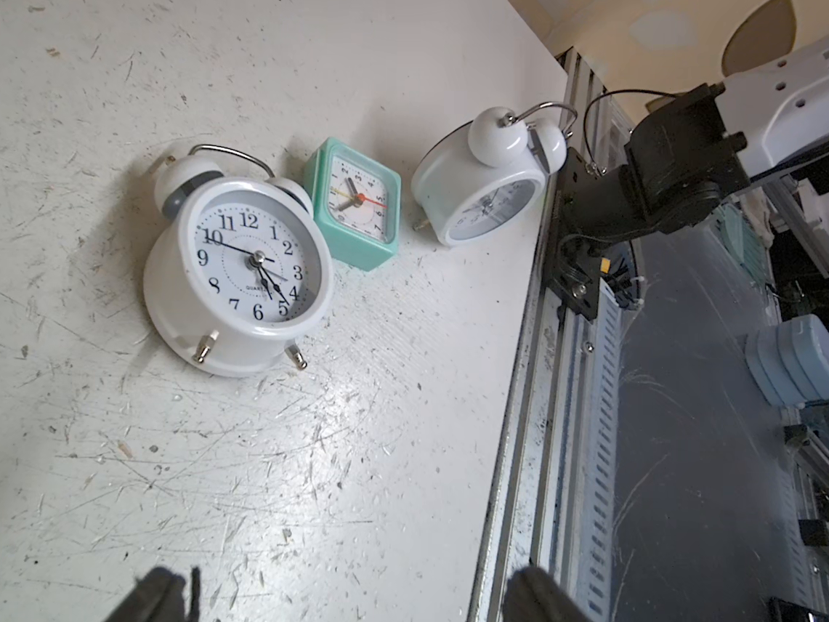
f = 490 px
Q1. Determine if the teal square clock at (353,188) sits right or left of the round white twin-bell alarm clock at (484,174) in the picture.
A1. left

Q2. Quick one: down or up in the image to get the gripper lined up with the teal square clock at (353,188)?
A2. up

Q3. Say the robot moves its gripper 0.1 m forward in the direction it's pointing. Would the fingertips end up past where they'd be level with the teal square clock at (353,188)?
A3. no

